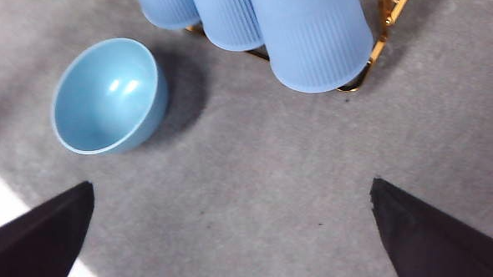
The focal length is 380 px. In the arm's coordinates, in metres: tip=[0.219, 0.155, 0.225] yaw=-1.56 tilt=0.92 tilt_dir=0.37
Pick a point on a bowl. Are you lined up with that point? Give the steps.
Bowl: at (109, 97)
Spot straight below the gripper: (338, 251)
Error right in the picture ≈ -0.220 m
Error up in the picture ≈ 0.158 m
Picture right, in the arm's axes = (cos(yaw), sin(yaw)) = (cos(-1.56), sin(-1.56)) = (0.011, -1.000)
Picture up, in the arm's axes = (-sin(yaw), cos(yaw)) = (1.000, 0.011)
Move = error right · picture right + error up · picture up = -0.220 · (0.011, -1.000) + 0.158 · (1.000, 0.011) = (0.156, 0.222) m
Target = tip + move = (0.219, 0.155) + (0.156, 0.222) = (0.375, 0.377) m
Distance to move = √(0.156² + 0.222²) = 0.271 m
Lined up (within 0.02 m)? 0.271 ≥ 0.02, so no
